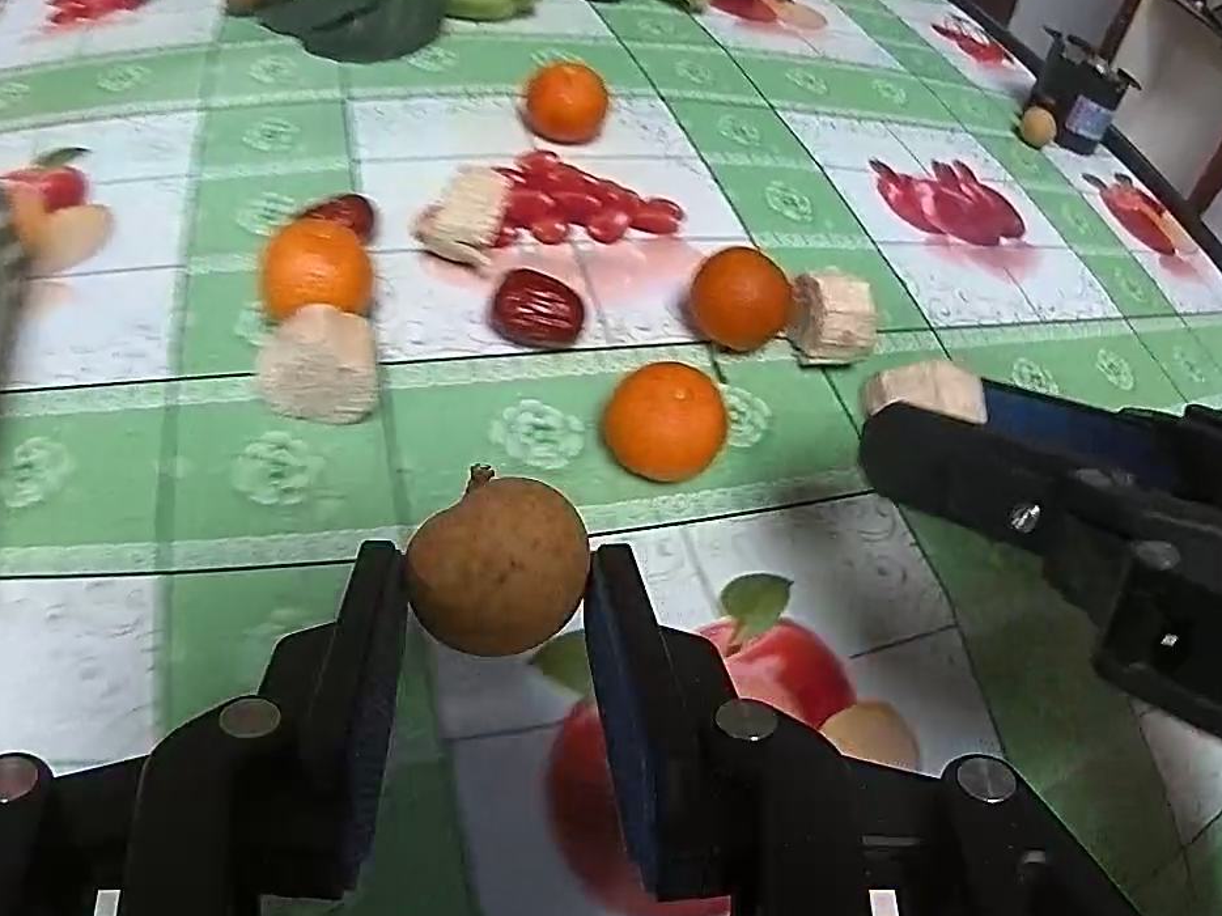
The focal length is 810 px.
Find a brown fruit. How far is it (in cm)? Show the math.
Location: (497, 572)
Edges: (435, 638), (563, 498)
Size in the image = √((563 − 435)² + (638 − 498)²) = 190 px
True size ≈ 2.8 cm
Distance from the camera = focal length × true size / size in the image = 810 × 2.8 / 190 = 11.9 cm
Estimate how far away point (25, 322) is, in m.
0.218
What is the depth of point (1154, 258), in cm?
33.3
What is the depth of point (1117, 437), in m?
0.130
